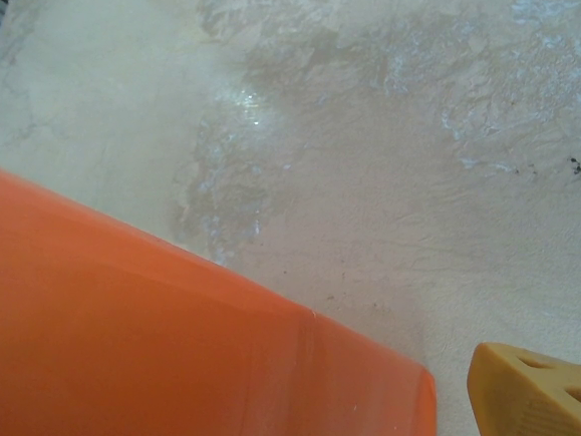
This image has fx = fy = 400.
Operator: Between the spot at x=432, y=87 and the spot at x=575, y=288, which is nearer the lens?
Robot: That's the spot at x=575, y=288.
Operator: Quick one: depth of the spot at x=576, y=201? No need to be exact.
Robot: 185mm, roughly.
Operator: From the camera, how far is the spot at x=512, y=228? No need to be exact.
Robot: The spot at x=512, y=228 sits about 195mm away.
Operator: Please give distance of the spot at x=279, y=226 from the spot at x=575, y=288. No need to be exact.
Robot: Somewhere around 163mm.
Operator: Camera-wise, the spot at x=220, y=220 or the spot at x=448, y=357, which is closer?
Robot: The nearer one is the spot at x=448, y=357.
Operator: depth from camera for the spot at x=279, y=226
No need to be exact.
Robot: Maybe 262mm.
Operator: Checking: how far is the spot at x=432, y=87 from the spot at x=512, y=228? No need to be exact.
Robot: Roughly 96mm in a straight line.
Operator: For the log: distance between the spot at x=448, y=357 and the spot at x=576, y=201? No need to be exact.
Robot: ~96mm
